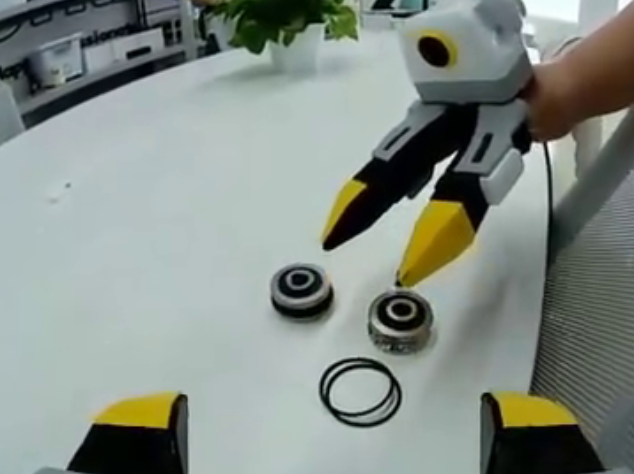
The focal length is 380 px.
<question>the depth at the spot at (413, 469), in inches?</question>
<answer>About 6.5 in.</answer>
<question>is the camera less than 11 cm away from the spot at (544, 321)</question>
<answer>No.</answer>
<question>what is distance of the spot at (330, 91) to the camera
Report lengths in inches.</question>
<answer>About 28.5 in.</answer>
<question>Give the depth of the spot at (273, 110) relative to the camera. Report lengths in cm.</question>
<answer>About 63.5 cm.</answer>
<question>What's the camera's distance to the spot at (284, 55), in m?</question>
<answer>About 0.863 m.</answer>
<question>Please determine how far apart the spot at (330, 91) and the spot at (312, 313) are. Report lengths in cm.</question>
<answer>About 59.0 cm.</answer>
